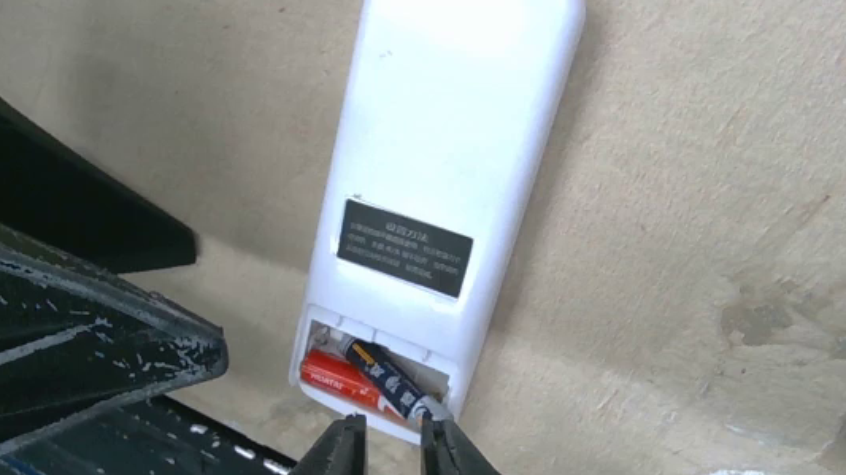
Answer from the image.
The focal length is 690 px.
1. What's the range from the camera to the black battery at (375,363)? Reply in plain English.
About 19.9 centimeters.
